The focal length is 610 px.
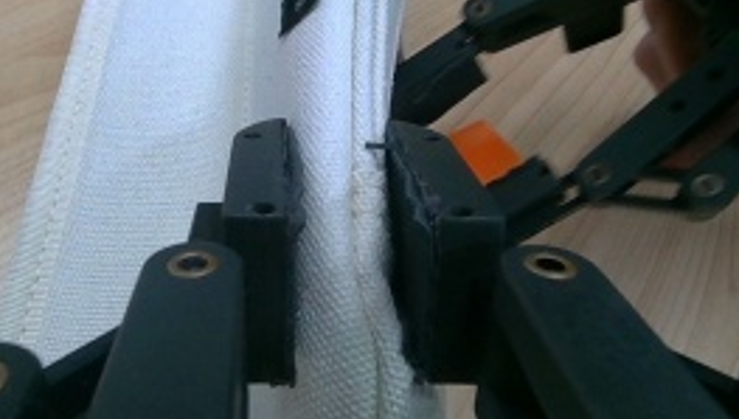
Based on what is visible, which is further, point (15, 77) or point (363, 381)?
point (15, 77)

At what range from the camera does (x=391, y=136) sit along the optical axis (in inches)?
4.36

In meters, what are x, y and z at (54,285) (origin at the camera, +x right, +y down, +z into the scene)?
(-0.083, 0.020, 0.153)

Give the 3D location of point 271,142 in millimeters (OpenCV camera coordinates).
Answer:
(-17, -12, 105)

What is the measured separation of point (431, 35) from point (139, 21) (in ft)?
0.405

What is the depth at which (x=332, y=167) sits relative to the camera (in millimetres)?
108

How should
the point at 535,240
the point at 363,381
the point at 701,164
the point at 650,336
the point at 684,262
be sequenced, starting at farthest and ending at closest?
the point at 684,262 > the point at 535,240 > the point at 701,164 > the point at 363,381 > the point at 650,336

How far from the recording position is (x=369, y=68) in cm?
12.5

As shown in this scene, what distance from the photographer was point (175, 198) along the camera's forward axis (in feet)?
0.566

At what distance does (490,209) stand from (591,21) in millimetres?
129

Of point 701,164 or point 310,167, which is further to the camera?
point 701,164

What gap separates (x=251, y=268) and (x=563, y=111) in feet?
0.708

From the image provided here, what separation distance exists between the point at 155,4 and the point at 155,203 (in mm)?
76

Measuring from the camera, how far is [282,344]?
0.087 m

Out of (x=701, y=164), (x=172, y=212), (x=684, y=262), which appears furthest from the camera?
(x=684, y=262)

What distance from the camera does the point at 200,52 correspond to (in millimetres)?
196

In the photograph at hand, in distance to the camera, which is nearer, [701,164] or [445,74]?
[701,164]

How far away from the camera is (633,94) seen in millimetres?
293

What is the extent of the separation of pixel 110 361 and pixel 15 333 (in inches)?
4.14

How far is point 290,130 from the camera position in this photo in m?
0.121

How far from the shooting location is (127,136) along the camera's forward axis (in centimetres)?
17.6

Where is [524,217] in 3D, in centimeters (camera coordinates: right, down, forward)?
(3.9, 0.2, 16.1)

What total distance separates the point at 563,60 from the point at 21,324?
0.245m
